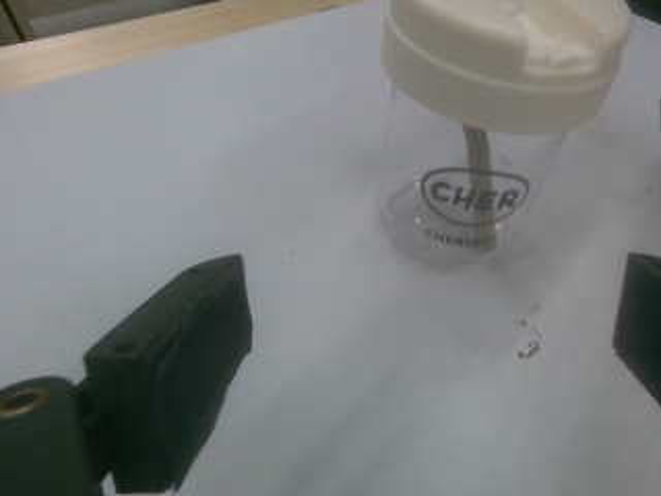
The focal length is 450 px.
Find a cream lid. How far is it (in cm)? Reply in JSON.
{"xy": [509, 50], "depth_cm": 12.6}
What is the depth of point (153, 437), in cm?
6.3
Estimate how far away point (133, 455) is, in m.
0.06
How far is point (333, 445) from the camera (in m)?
0.16
